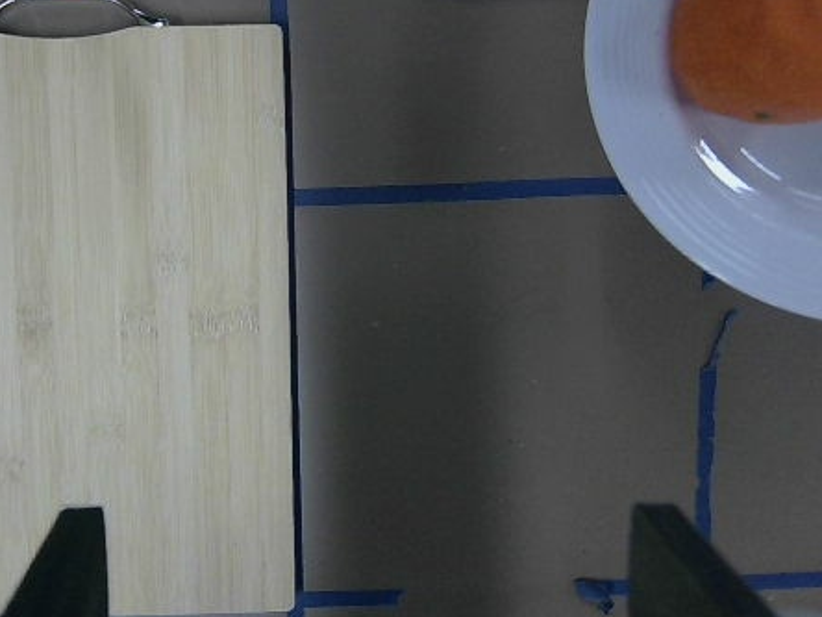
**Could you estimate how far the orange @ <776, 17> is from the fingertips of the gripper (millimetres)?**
315

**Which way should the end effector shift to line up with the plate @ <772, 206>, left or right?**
right

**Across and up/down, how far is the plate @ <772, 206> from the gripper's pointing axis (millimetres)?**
220 right, 34 up

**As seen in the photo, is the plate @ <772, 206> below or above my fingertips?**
above

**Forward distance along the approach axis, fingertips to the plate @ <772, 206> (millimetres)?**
266

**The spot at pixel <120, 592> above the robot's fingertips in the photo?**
no

